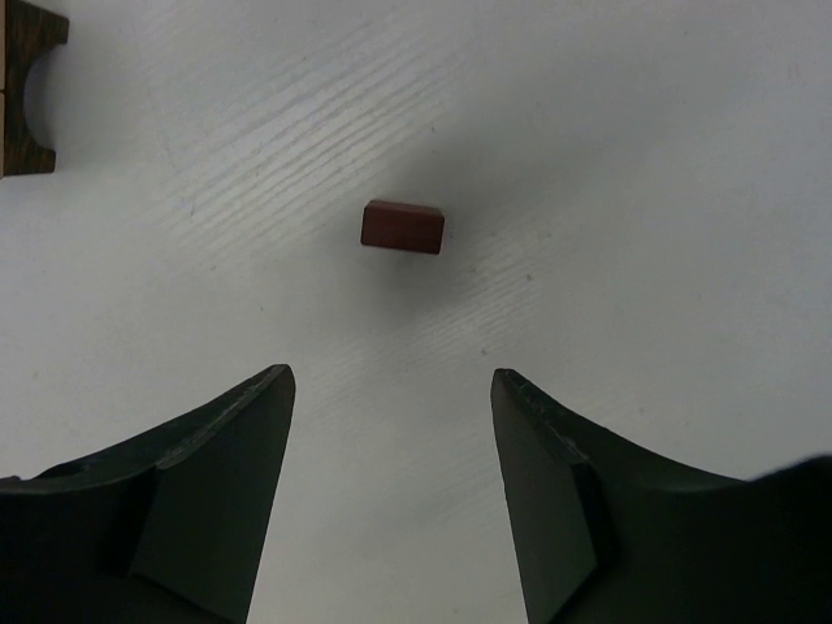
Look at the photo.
The reddish block at (x=394, y=226) appears at a camera distance of 18.5 cm.
A grasp on the reddish block at (x=394, y=226) requires a jaw opening of about 1.7 cm.
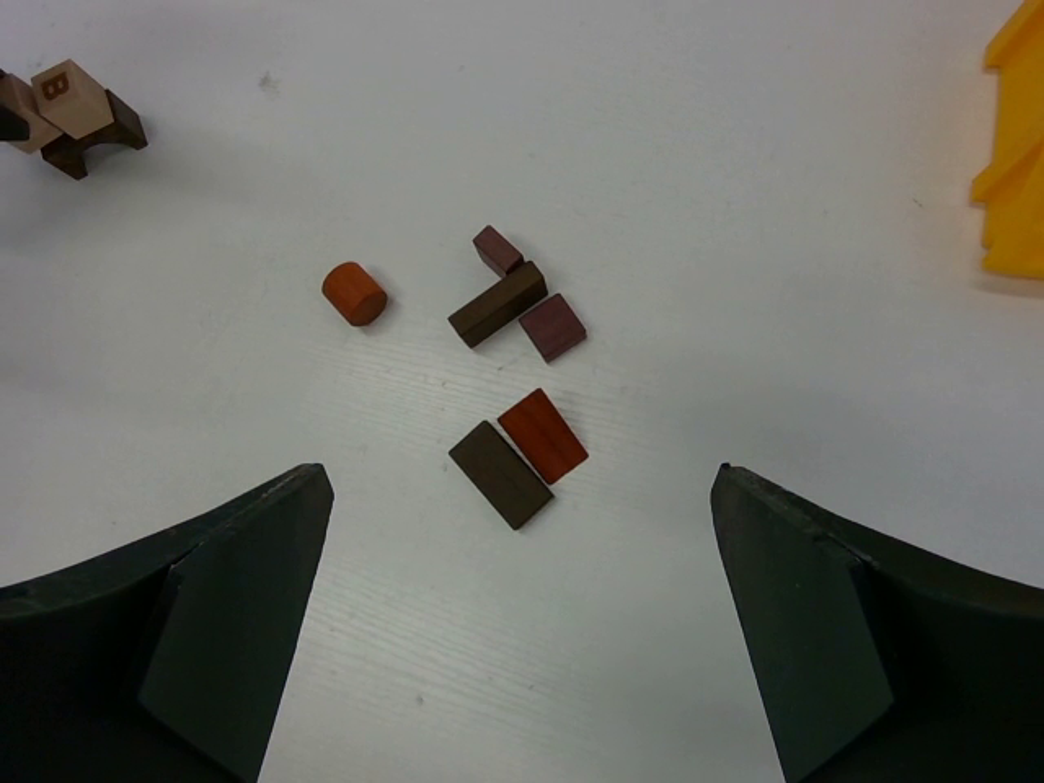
The dark brown slab at (x=495, y=309) appears at a camera distance of 36.6 cm.
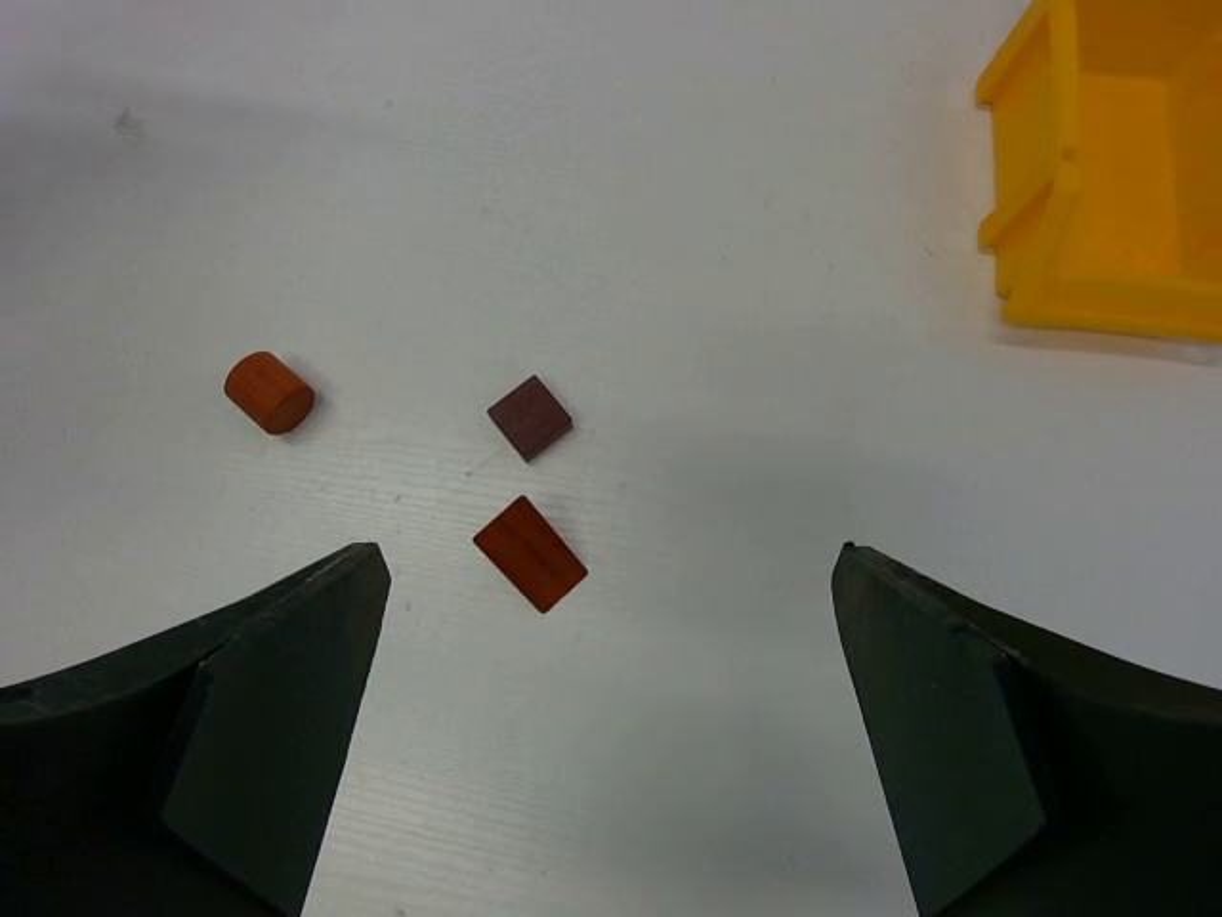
The round block at (x=273, y=396) appears at a camera distance of 34.2 cm.
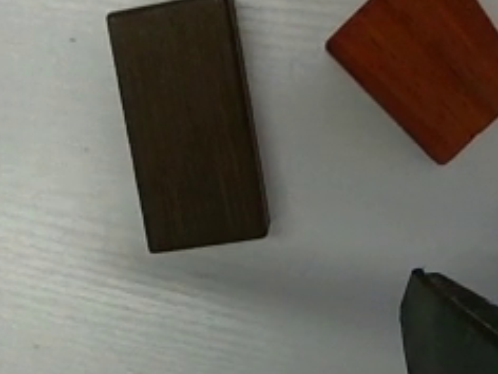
The dark brown block at (x=178, y=49) appears at a camera distance of 19.5 cm.
